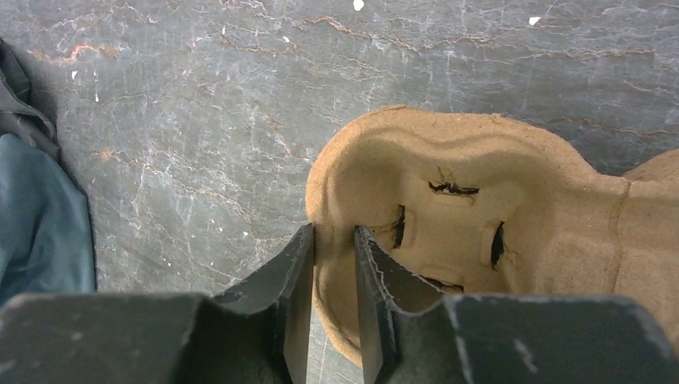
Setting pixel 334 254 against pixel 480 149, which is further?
pixel 334 254

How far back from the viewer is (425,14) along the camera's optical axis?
19.3 centimetres

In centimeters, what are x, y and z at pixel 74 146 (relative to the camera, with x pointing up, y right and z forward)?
(5.1, -28.7, 37.3)

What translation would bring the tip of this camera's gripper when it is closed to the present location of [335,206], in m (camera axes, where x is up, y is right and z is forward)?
(0.012, 0.000, -0.007)

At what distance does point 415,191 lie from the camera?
168mm

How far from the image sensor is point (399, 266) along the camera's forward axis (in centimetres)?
9.6

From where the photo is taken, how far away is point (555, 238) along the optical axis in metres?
0.117

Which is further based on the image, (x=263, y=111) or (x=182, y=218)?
(x=182, y=218)

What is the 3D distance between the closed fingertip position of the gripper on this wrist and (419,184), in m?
0.049

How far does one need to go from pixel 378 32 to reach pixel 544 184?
0.444 feet

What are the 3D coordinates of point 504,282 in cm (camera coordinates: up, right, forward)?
(-3.9, 7.3, 15.1)

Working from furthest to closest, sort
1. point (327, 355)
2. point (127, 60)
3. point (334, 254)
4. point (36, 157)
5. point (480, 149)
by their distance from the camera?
1. point (36, 157)
2. point (127, 60)
3. point (327, 355)
4. point (334, 254)
5. point (480, 149)

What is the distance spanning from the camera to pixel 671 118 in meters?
0.150

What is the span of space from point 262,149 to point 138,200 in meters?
0.159

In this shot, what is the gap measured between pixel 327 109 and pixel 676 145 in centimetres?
17.6

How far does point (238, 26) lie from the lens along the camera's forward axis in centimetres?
25.4

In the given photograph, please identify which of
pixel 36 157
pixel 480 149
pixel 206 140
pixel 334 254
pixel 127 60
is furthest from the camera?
pixel 36 157

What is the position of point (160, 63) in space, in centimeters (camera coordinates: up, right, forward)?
(11.2, -15.3, 29.7)

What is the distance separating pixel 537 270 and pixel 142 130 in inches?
12.95

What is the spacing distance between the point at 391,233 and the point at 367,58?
0.109m

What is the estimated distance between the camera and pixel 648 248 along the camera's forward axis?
0.327 feet

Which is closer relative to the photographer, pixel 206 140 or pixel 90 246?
pixel 206 140

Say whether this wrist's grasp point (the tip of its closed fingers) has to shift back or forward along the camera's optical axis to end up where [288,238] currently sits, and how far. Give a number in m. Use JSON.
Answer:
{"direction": "forward", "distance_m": 0.102}

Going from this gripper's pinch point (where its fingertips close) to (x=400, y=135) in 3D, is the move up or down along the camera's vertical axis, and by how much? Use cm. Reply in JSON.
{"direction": "up", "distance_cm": 3.9}

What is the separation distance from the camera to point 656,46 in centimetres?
15.1

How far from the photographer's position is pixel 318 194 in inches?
5.53

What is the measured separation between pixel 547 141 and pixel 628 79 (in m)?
0.084
